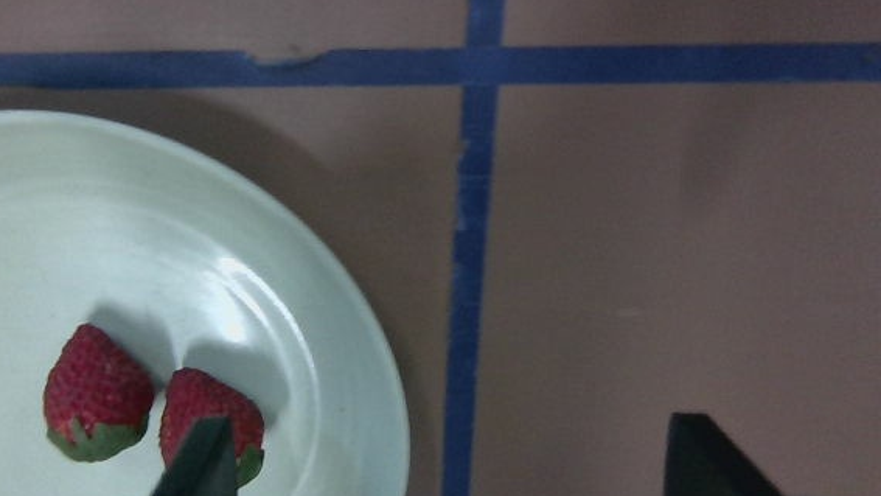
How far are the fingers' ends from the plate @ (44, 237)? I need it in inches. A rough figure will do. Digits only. 5
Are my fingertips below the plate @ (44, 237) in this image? yes
